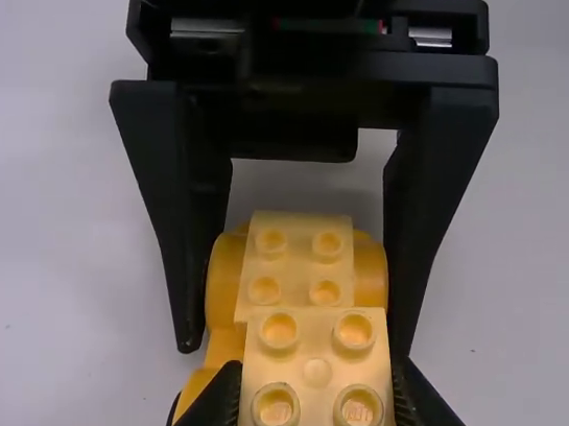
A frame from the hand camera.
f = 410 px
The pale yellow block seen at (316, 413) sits 1 cm from the gripper's fingertips.
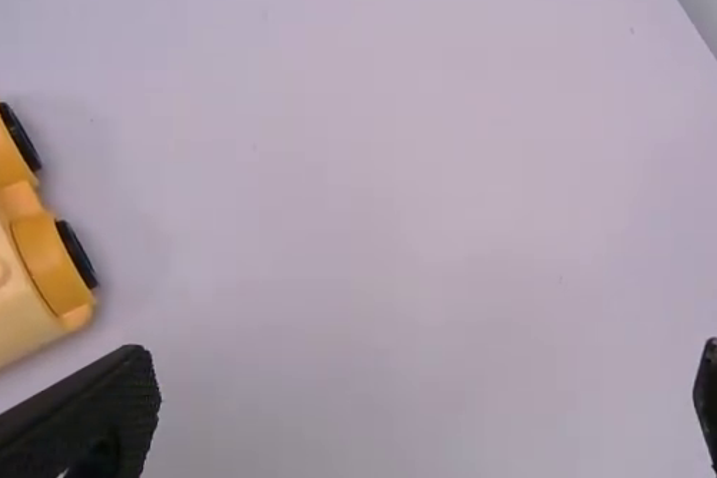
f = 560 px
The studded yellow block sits 14 cm from the gripper's fingertips.
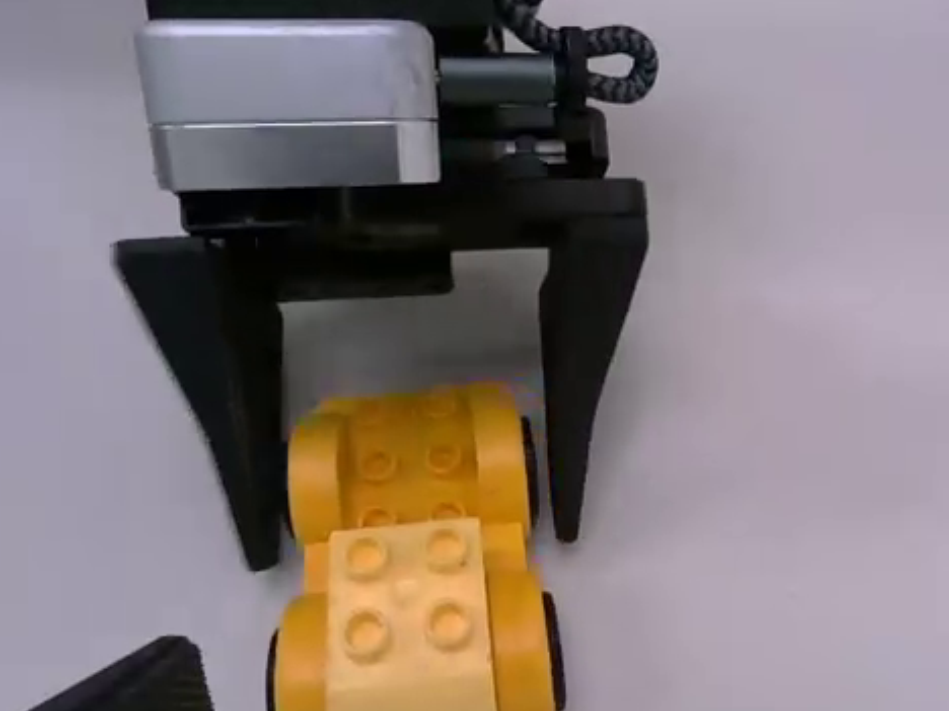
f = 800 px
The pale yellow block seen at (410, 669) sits 7 cm from the gripper's fingertips.
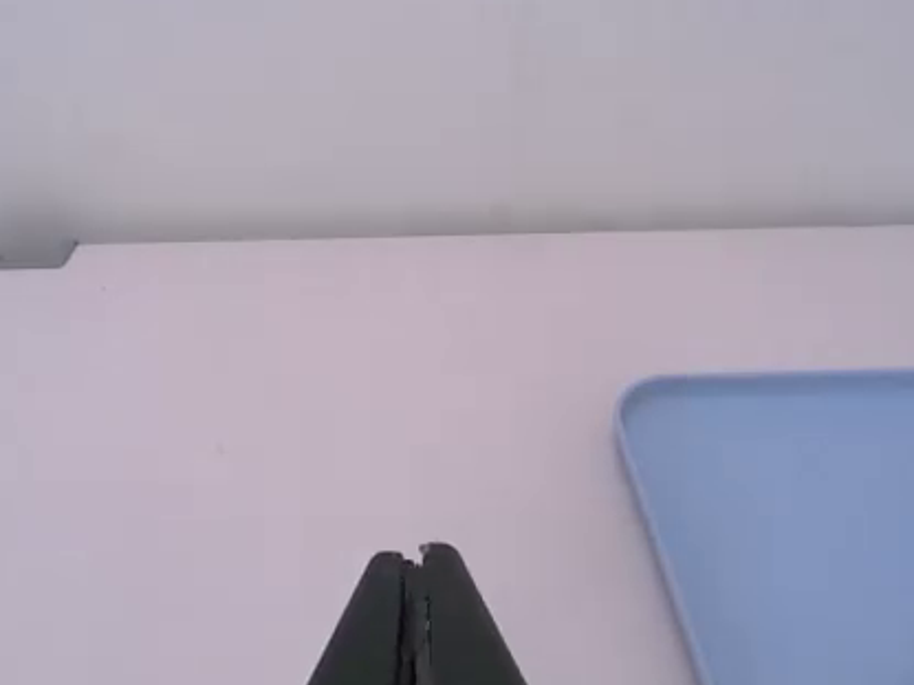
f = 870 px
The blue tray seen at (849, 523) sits 33 cm from the gripper's fingertips.
